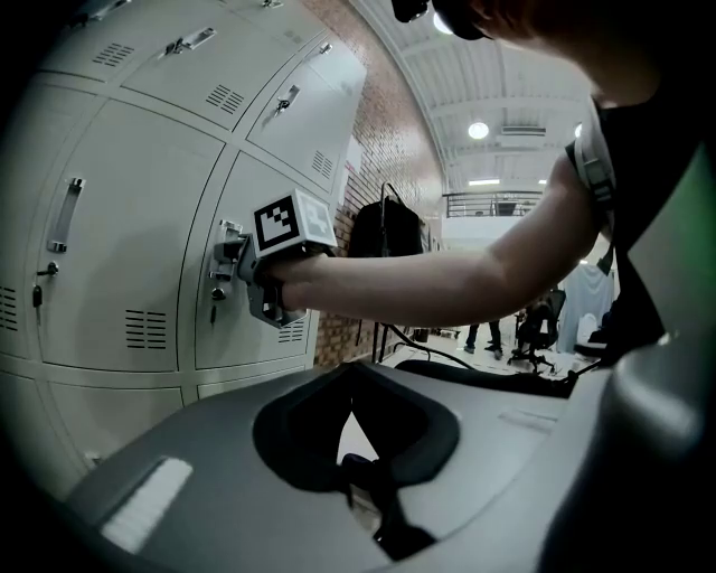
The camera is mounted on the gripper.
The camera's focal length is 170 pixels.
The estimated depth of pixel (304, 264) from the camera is 190 mm.
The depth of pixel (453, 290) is 158 mm.
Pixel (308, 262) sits 191 mm from the camera.
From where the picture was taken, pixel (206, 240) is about 217 mm away.
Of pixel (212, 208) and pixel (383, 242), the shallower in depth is pixel (212, 208).
